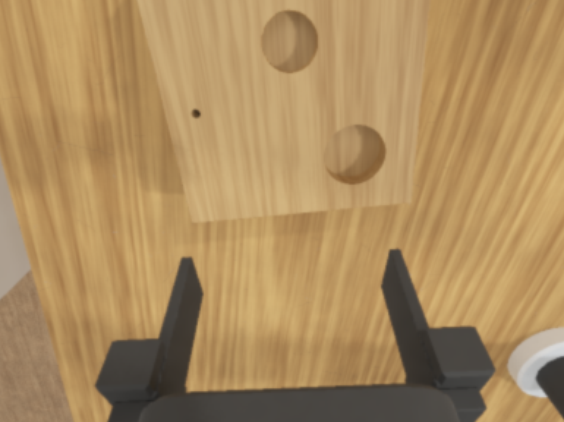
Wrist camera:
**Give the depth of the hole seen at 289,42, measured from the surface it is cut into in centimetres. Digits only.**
1

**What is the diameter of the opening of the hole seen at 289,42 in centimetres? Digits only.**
3

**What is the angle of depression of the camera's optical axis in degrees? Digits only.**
62

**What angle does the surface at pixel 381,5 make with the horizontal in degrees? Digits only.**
0

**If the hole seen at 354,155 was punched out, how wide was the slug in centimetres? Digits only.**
4

